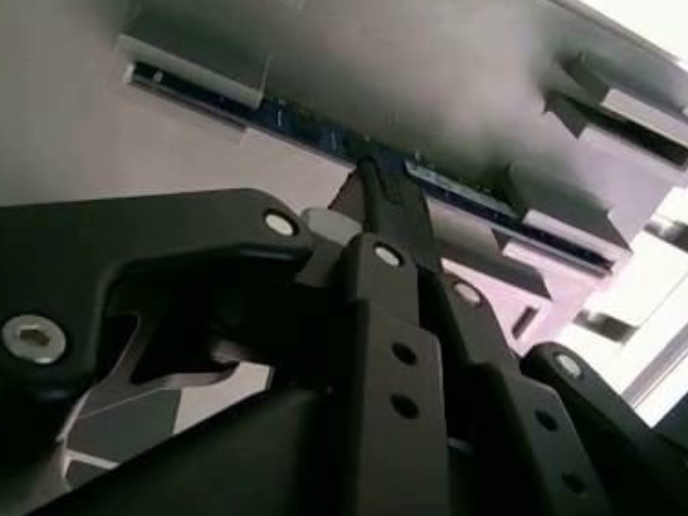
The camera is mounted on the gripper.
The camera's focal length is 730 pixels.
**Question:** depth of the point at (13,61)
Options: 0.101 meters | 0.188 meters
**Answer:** 0.188 meters

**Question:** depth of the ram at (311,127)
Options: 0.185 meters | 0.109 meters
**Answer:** 0.185 meters

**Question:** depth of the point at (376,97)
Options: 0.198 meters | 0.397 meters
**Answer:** 0.198 meters

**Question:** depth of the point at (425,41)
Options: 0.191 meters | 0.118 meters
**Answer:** 0.191 meters

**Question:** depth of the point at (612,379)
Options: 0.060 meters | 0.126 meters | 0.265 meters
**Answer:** 0.265 meters

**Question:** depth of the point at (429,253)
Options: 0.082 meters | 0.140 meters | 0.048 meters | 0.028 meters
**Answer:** 0.140 meters

